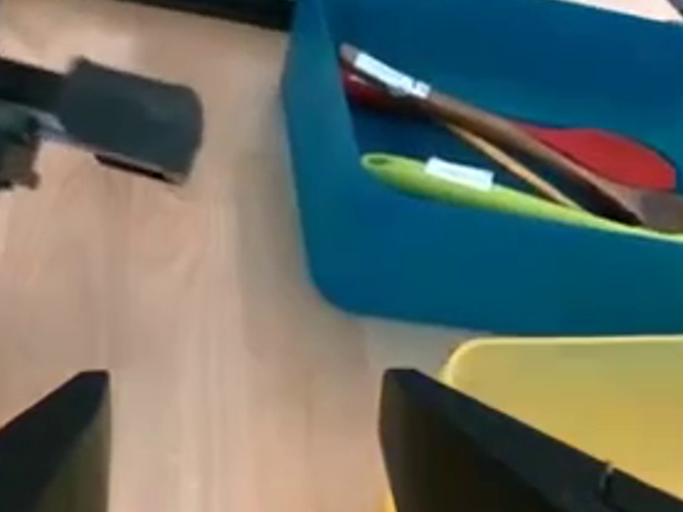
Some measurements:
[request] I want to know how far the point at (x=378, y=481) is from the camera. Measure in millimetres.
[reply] I'd estimate 274 mm.
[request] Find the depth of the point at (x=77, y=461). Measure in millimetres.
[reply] Somewhere near 78 mm.
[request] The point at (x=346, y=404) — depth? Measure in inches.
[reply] Around 11.5 in.
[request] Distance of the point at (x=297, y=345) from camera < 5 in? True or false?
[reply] False
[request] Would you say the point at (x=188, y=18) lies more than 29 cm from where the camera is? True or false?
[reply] True
